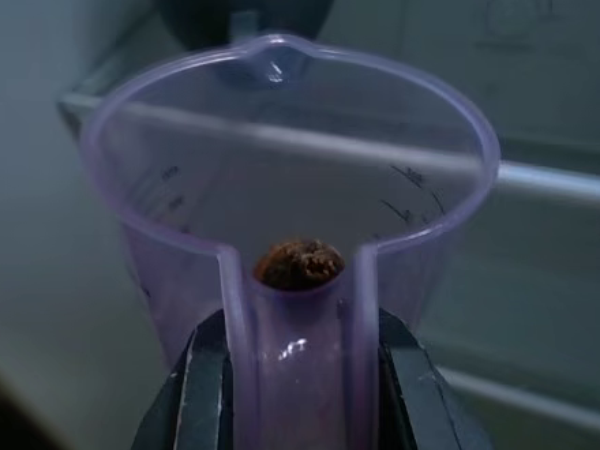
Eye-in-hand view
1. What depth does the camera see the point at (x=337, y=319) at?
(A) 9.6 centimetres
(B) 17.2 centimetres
A
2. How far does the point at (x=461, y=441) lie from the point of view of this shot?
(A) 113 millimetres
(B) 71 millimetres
B
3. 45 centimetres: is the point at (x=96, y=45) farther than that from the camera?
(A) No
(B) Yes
A
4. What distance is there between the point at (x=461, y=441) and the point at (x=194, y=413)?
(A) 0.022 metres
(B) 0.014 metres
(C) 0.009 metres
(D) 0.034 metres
D
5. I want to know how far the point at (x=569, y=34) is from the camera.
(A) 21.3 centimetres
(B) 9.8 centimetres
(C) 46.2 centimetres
C
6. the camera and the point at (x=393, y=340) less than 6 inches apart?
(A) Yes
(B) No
A
